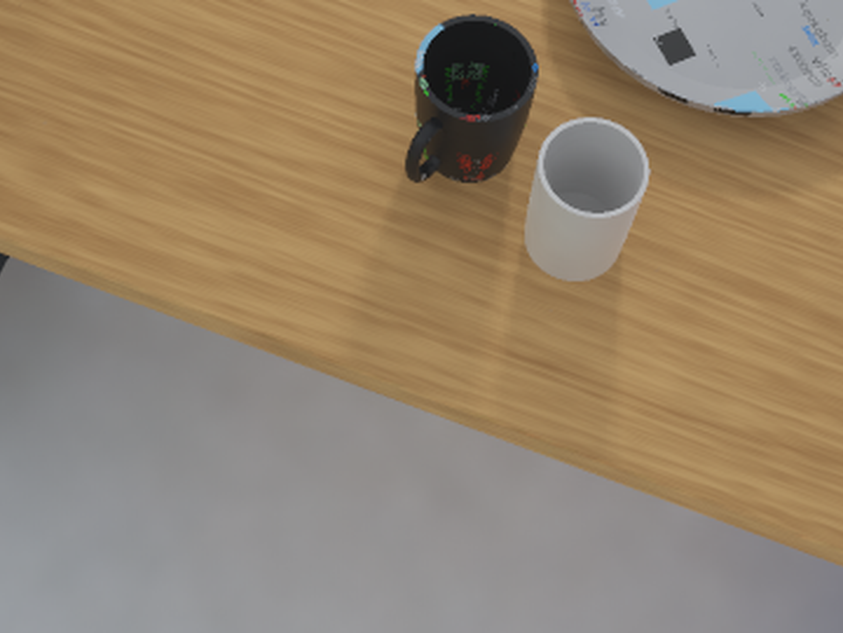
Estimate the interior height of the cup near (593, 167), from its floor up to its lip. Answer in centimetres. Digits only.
9

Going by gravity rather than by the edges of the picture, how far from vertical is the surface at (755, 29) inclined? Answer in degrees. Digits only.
90

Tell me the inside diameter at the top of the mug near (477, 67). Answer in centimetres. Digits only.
7

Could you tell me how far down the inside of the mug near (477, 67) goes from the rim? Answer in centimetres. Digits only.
9

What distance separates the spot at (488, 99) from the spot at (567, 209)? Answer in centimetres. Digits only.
16

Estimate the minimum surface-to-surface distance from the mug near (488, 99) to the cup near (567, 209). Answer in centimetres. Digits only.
3

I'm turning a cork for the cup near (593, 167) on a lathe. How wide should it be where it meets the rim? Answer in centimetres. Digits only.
6

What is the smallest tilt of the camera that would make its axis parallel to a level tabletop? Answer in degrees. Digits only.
67

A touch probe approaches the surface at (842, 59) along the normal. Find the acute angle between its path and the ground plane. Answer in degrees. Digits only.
69

